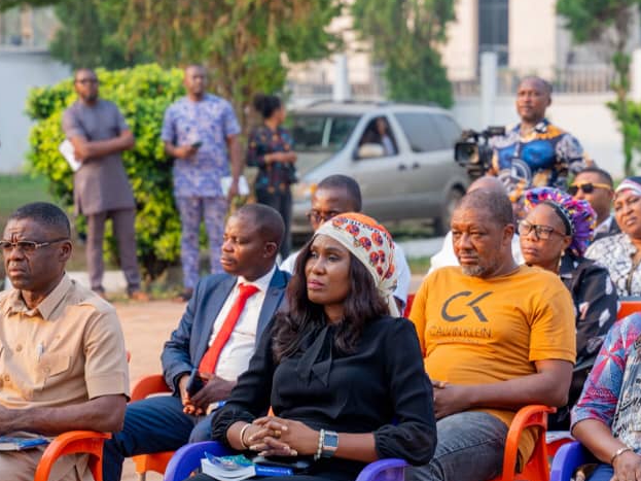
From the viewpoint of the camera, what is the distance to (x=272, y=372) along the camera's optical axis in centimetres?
473

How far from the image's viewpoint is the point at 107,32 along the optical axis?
31.0 meters

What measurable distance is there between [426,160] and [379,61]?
17.2 metres

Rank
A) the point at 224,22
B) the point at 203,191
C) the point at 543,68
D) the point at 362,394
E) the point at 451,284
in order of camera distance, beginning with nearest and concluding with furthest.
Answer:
the point at 362,394
the point at 451,284
the point at 203,191
the point at 224,22
the point at 543,68

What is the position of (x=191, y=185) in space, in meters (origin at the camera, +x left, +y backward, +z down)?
(1.15, -12.64, -0.49)

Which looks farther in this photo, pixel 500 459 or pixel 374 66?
pixel 374 66

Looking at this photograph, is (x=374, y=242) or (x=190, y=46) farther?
(x=190, y=46)

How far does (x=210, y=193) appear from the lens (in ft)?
41.4

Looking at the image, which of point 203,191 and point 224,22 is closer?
point 203,191

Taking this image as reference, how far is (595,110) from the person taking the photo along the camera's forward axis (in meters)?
30.5

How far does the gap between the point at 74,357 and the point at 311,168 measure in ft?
35.8

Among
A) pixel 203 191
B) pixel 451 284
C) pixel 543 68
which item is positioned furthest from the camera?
pixel 543 68

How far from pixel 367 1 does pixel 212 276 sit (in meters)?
27.4

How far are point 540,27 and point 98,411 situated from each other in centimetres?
3226

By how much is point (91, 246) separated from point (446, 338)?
7692mm

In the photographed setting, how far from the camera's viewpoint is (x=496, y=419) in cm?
507

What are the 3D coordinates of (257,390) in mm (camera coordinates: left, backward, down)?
(211, -4717, 505)

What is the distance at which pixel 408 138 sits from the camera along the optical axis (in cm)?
1677

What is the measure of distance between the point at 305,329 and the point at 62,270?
0.94 metres

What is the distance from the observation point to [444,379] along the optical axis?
17.2ft

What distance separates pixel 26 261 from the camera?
16.0 ft

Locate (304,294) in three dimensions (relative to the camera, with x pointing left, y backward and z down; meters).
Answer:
(0.06, -4.70, 0.18)

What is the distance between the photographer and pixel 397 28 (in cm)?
3274
